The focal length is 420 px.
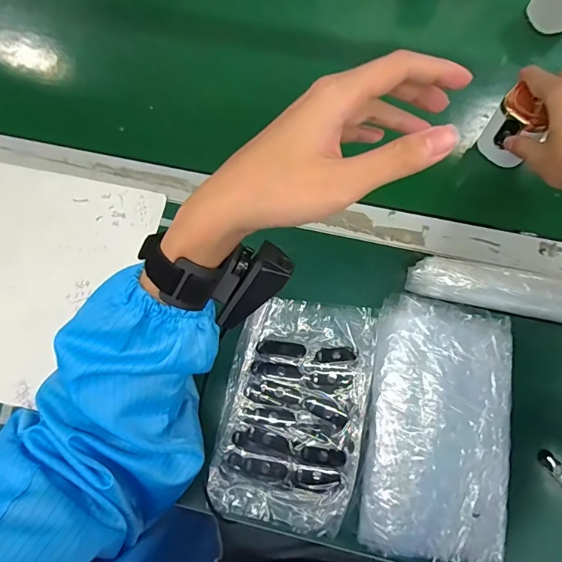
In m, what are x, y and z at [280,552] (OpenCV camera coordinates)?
(-0.001, 0.329, 0.504)

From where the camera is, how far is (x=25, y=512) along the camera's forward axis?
10.07 inches

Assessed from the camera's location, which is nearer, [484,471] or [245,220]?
[245,220]

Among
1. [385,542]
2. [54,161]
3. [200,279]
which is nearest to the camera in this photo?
[200,279]

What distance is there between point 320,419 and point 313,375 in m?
0.041

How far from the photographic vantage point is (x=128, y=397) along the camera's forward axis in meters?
0.284

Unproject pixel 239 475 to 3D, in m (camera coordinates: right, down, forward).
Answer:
(-0.039, 0.182, 0.390)

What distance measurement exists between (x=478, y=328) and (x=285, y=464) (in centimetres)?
22.2

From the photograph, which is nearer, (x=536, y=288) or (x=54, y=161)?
(x=536, y=288)

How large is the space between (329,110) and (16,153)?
17.09 inches

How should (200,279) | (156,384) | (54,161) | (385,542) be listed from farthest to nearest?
(54,161) > (385,542) > (156,384) > (200,279)

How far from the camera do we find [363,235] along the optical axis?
0.463m

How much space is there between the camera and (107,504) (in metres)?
0.296

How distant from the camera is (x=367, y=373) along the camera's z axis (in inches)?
15.60

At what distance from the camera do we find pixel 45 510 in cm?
26.3

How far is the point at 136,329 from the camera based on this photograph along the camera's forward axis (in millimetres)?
273

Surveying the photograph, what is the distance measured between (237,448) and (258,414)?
0.037 metres

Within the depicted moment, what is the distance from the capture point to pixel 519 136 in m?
0.427

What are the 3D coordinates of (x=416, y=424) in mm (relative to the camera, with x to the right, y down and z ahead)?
(121, 129, 378)

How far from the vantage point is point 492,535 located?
14.01 inches

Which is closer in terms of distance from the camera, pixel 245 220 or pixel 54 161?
pixel 245 220

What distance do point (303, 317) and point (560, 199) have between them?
1.051 ft

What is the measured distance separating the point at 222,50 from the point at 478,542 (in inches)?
32.95
